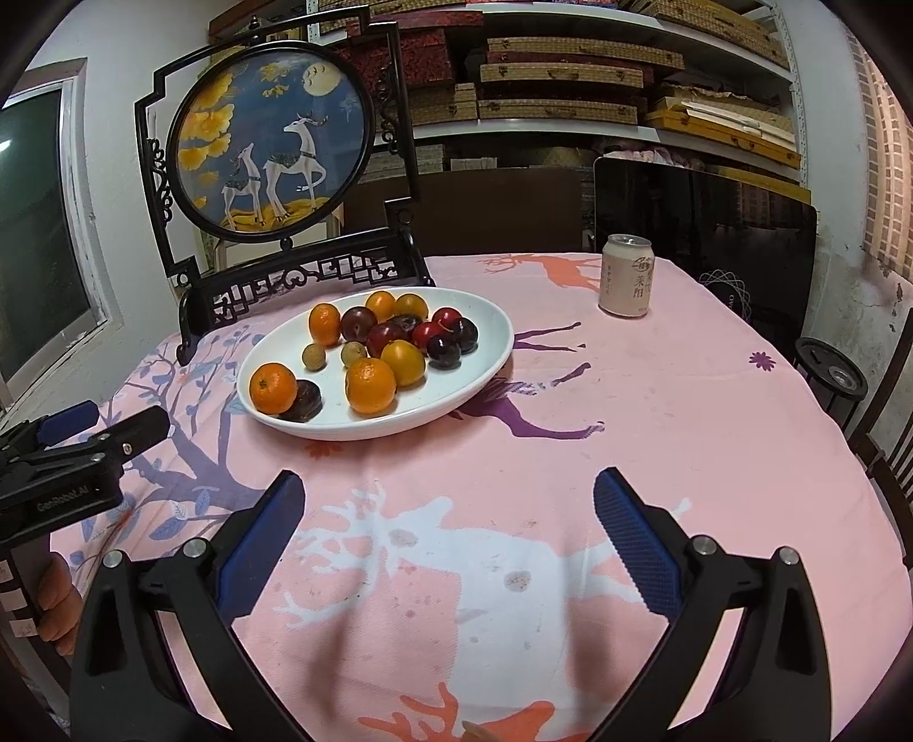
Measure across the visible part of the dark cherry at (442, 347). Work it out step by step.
Physical size ≈ 3.1 cm
Endpoints: (438, 335), (449, 369)
Size in pixels = √((449 − 438)² + (369 − 335)²) = 36 px
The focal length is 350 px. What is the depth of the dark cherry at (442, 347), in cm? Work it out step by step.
Depth = focal length × physical size / size in pixels = 350 × 3.1 / 36 = 30.1 cm
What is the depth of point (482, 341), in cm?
33.1
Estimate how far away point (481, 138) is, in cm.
102.6
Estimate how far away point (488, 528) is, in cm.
18.4
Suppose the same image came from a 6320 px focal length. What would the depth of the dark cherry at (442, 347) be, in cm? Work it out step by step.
Depth = focal length × physical size / size in pixels = 6320 × 3.1 / 36 = 544.2 cm
